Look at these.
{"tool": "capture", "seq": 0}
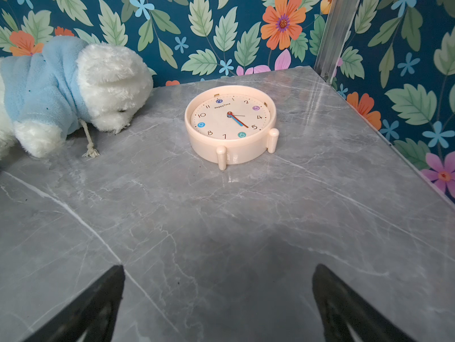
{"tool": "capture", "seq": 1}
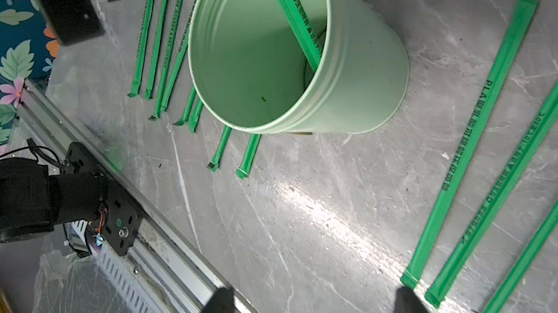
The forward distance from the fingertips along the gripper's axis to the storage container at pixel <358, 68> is 13.3 centimetres.
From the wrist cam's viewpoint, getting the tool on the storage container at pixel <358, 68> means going up.
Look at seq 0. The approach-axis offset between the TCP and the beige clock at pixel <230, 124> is 18.2 centimetres.
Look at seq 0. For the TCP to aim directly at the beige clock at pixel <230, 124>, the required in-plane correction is 2.1 centimetres right and 2.2 centimetres up.
